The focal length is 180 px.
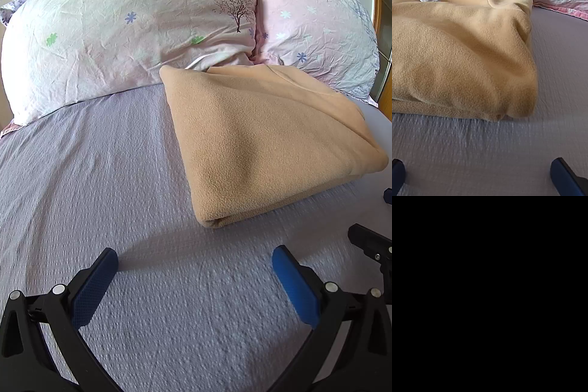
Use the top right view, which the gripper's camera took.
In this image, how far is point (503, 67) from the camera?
10.9 centimetres

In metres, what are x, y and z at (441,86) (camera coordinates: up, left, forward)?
(0.007, 0.028, 0.102)

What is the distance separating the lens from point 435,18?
0.397ft

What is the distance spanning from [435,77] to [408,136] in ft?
0.225

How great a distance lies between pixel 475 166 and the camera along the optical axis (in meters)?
0.127

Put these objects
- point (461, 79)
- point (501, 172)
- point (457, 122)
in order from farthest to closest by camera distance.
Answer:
1. point (457, 122)
2. point (501, 172)
3. point (461, 79)

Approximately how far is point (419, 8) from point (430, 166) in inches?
5.24

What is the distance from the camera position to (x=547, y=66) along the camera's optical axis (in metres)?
0.209

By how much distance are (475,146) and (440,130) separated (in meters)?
0.033

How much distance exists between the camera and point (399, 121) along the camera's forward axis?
0.146 m

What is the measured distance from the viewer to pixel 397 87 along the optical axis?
0.334 ft

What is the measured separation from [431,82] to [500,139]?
0.075 meters

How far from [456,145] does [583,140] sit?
4.60 inches

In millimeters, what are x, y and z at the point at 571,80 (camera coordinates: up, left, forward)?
(23, -100, 198)

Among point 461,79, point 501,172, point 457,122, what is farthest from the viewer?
point 457,122

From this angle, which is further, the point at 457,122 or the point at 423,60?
the point at 457,122

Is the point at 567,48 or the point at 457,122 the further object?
the point at 567,48

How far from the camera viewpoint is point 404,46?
0.341 feet

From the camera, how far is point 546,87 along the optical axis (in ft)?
0.610

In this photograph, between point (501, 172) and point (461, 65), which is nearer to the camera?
point (461, 65)

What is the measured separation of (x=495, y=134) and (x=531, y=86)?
0.058m

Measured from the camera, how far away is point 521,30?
0.382 feet

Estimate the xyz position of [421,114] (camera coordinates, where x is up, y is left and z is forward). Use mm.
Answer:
(-15, 62, 151)
